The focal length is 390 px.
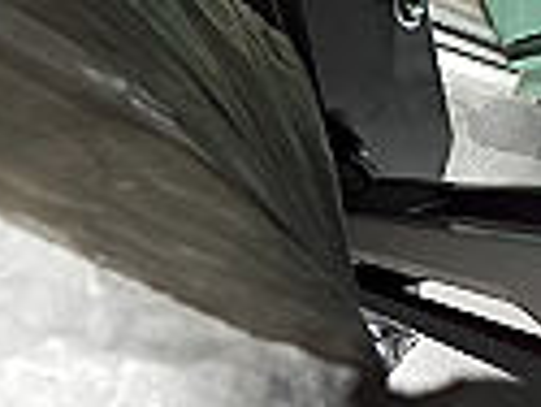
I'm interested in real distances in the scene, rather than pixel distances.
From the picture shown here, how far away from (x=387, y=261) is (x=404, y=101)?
0.367 metres

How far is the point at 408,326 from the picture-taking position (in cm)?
25.3

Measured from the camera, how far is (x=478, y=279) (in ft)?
0.701

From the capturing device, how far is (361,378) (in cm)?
13.1

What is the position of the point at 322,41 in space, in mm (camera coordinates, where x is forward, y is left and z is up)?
(505, -65, 206)

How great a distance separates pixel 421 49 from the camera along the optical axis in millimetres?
588

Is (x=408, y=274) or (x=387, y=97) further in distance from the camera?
(x=387, y=97)

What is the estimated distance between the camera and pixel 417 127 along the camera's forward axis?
578mm

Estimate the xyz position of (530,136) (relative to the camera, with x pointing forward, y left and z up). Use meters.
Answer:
(1.345, -0.836, 0.217)

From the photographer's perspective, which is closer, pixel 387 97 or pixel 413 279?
pixel 413 279

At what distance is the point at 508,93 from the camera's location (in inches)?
55.49

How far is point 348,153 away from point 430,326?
0.304m

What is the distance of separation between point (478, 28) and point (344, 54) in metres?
0.974

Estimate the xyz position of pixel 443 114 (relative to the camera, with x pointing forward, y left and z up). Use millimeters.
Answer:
(602, -253, 131)

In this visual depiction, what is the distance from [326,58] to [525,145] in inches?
44.58

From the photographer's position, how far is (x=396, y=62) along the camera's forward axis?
56.3 centimetres

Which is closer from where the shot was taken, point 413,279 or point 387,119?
point 413,279

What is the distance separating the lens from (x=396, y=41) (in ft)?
1.852

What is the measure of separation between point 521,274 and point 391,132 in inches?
15.08

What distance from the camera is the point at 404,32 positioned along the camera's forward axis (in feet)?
1.878

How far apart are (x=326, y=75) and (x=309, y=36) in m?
0.052
